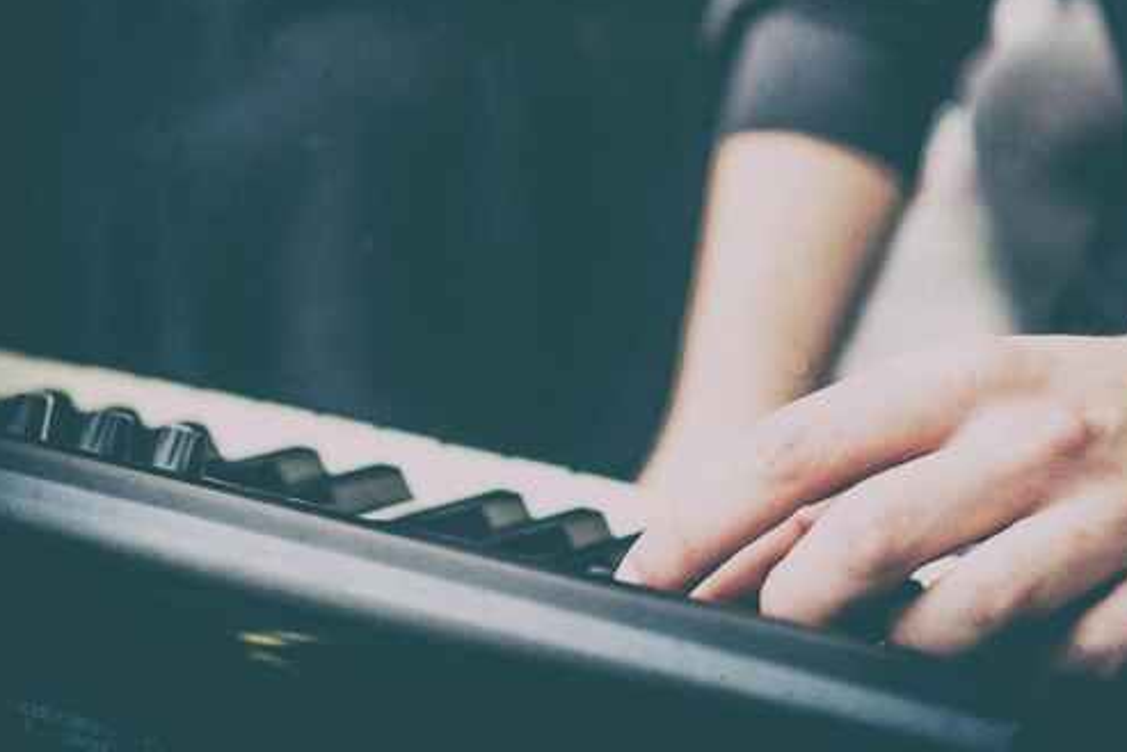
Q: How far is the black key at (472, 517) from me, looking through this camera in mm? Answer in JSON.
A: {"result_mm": 539}
